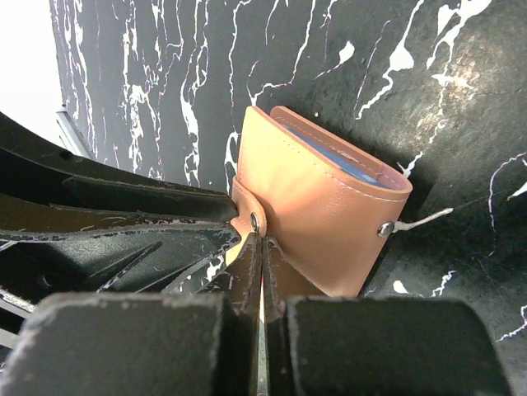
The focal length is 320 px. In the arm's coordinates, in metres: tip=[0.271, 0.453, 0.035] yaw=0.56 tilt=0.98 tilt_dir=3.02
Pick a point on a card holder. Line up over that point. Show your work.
Card holder: at (315, 193)
Going straight down, the gripper lands at: (294, 231)
Offset right in the image ~ 0.028 m
Offset up in the image ~ 0.030 m
Image right, in the arm's axes = (cos(yaw), sin(yaw)) = (cos(0.56), sin(0.56)) = (0.847, 0.531)
Image up, in the arm's axes = (-sin(yaw), cos(yaw)) = (-0.531, 0.847)
Move = offset right * image right + offset up * image up = 0.028 * (0.847, 0.531) + 0.030 * (-0.531, 0.847) = (0.008, 0.040) m
Goal = tip + move = (0.271, 0.453) + (0.008, 0.040) = (0.279, 0.493) m
Length of the move = sqrt(0.008**2 + 0.040**2) = 0.041 m
Lined up already (within 0.02 m)? 0.041 >= 0.02, so no
